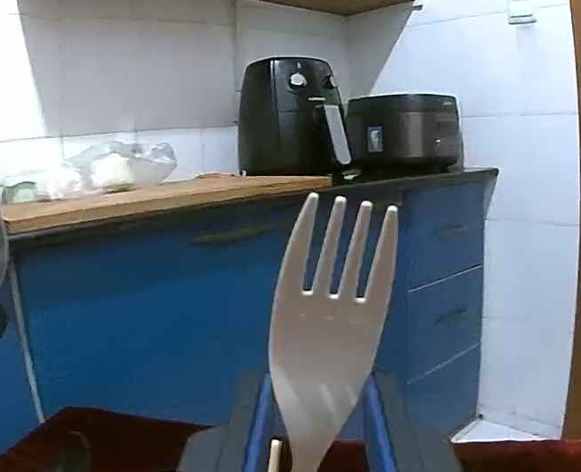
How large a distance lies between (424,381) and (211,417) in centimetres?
66.4

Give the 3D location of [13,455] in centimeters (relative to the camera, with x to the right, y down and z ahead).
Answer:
(-27.6, 21.4, 45.6)

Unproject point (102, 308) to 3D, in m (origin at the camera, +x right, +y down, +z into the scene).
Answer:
(-0.278, 0.106, 0.762)

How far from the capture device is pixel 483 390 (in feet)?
5.162

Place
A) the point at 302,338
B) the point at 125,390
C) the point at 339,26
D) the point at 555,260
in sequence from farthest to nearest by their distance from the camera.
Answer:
the point at 339,26
the point at 555,260
the point at 125,390
the point at 302,338

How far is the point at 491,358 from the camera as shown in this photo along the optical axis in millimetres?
1538

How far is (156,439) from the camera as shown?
49.5 centimetres

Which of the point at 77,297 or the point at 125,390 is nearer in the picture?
the point at 77,297

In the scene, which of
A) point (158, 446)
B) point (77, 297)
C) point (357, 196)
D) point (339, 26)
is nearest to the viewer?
point (158, 446)

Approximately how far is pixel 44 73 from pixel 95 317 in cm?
68.4

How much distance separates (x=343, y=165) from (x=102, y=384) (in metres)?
0.703

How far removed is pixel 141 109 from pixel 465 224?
0.900m

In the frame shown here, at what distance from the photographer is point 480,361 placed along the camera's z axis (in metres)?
1.562

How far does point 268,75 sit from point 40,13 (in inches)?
22.48

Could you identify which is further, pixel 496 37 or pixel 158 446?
pixel 496 37

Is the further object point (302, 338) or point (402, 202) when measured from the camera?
point (402, 202)

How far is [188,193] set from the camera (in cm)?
84.9

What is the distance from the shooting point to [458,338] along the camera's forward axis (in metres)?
1.447

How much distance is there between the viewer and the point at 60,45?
114.9 centimetres

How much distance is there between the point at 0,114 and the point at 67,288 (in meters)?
0.594

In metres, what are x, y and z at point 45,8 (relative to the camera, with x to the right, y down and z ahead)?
(-0.581, -0.536, 1.108)

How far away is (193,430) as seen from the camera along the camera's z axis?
0.513 metres

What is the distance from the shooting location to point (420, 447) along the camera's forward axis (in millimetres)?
92
